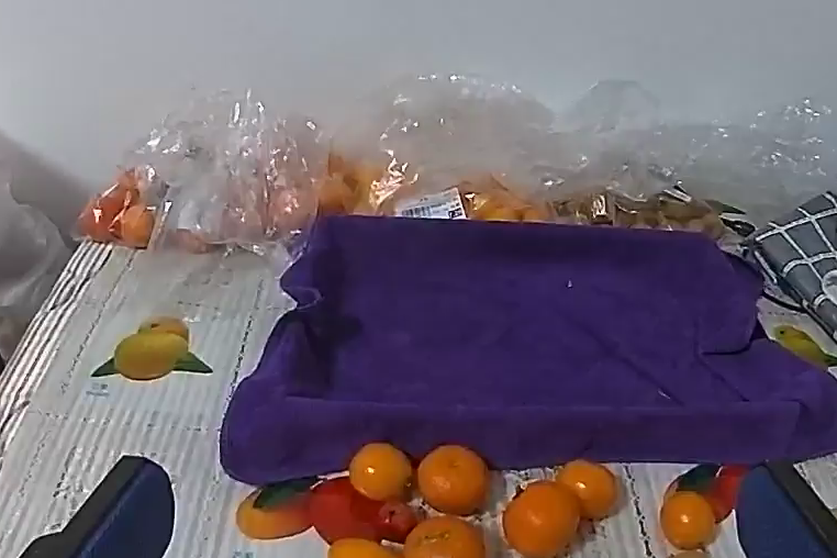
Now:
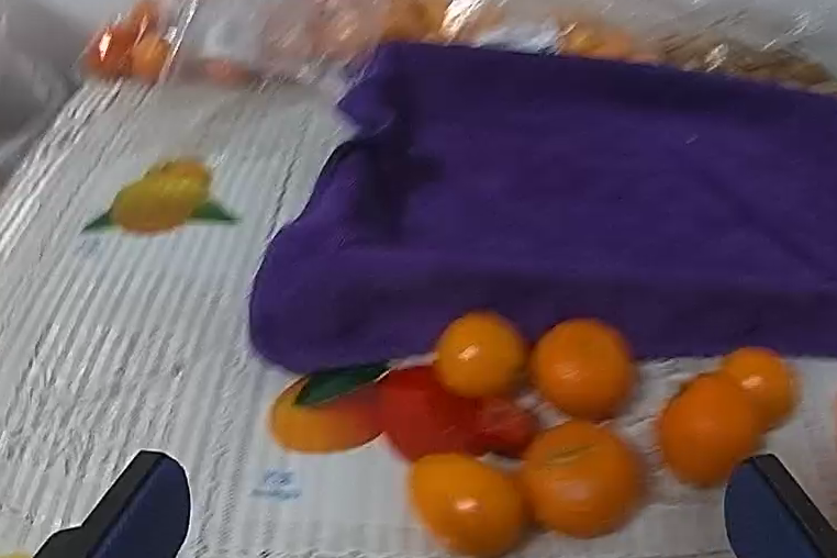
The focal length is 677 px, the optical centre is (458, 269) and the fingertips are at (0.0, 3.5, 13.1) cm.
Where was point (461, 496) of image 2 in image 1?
out of view
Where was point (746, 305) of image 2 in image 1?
[587, 428]
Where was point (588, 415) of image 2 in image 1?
[457, 511]
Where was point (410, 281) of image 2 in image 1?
[334, 421]
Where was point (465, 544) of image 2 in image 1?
out of view
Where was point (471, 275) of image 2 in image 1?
[374, 416]
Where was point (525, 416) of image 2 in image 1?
[412, 513]
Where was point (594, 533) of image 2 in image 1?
out of view
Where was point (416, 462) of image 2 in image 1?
[333, 544]
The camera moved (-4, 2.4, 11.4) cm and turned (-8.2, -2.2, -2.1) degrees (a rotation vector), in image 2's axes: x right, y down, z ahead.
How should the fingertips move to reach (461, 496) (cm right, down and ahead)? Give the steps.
Match in image 1: out of view, so can't triangulate
Depth ≈ 20.6 cm
Right of the camera ≈ 0.1 cm
Down from the camera ≈ 7.2 cm
From the fingertips = (right, down, depth) - fingertips = (0.1, 7.2, 20.6) - (0.0, 3.5, 13.1) = (0.1, 3.7, 7.5) cm
Would closing now pinch that exact spot? no
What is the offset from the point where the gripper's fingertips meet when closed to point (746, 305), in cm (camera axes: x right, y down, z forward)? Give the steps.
Match in image 1: (587, 428)
Lens distortion: too large to triangulate
Depth ≈ 27.3 cm
Right of the camera ≈ 12.4 cm
Down from the camera ≈ 1.6 cm
From the fingertips = (right, down, depth) - fingertips = (12.4, 1.6, 27.3) - (0.0, 3.5, 13.1) = (12.4, -1.9, 14.2) cm
Would closing now pinch that exact spot? no
